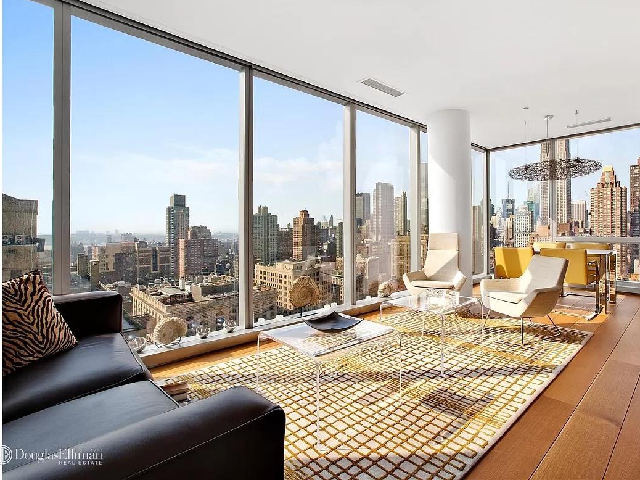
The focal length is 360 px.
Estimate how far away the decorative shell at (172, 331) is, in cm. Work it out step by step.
Edge pixels: (153, 331), (187, 331)
True size ≈ 28.1 cm
Apparent size = 187 - 153 = 34 px
Depth = focal length · true size / apparent size = 360 · 28.1 / 34 = 297.5 cm
